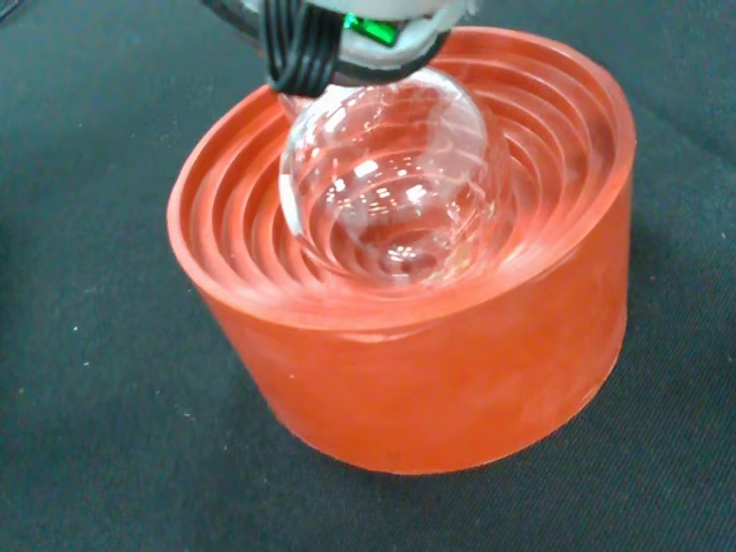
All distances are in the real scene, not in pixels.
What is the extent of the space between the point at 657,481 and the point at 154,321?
134 mm

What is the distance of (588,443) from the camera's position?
144mm

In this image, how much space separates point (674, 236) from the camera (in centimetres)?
17.8

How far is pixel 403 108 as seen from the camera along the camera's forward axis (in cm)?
14.2

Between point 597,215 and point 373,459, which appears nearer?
point 597,215

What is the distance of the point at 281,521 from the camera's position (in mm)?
148

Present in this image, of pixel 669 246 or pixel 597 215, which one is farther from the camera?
pixel 669 246

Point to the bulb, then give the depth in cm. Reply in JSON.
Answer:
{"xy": [393, 173], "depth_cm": 14.2}

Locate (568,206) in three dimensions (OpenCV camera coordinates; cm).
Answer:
(3.7, -1.3, 13.2)

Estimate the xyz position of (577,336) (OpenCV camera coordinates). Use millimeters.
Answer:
(38, 11, 131)

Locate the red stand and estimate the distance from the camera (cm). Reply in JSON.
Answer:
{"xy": [437, 380], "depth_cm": 12.2}

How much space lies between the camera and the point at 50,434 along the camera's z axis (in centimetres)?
17.8

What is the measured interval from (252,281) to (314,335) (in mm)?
28

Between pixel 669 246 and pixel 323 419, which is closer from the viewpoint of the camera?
pixel 323 419

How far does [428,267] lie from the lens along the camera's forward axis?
0.461 feet

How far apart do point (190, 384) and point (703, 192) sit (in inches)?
5.61

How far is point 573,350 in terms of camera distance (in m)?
0.133

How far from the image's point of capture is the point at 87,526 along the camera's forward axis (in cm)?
15.7

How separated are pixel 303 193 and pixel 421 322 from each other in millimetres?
46
